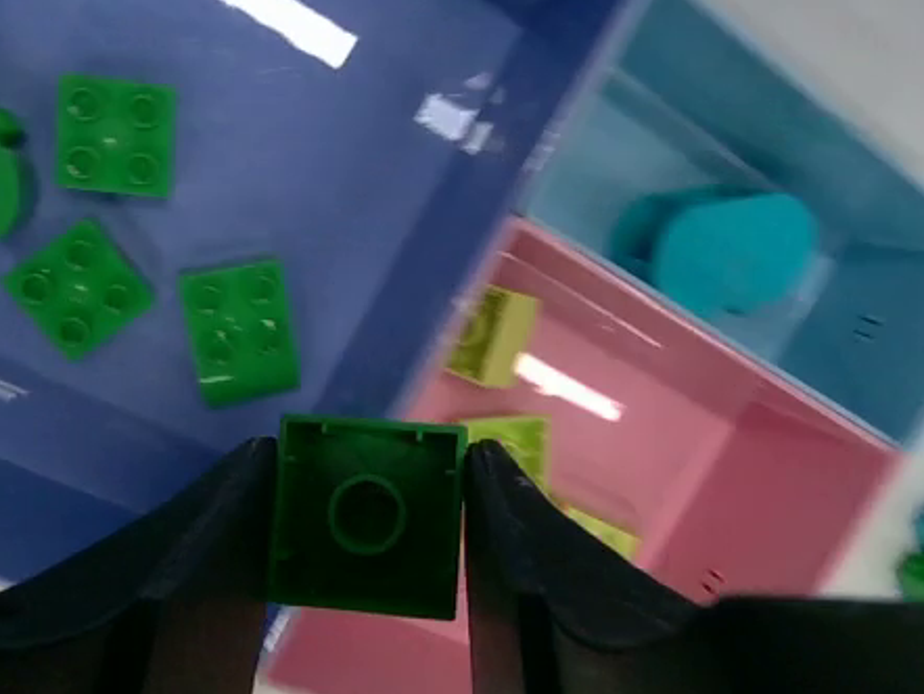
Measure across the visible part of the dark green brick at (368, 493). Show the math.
True size ≈ 3.1 cm
Edge pixels: (359, 612), (374, 420)
Size in pixels = sqrt((374 - 359)^2 + (612 - 420)^2) = 193 px
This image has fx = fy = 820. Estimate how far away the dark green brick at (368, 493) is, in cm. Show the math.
Distance = focal length * true size / size in pixels = 820 * 3.1 / 193 = 13.2 cm
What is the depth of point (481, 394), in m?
0.301
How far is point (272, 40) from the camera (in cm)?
25.4
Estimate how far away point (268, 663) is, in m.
0.228
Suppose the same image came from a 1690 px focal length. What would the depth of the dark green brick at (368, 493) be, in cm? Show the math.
Distance = focal length * true size / size in pixels = 1690 * 3.1 / 193 = 27.1 cm
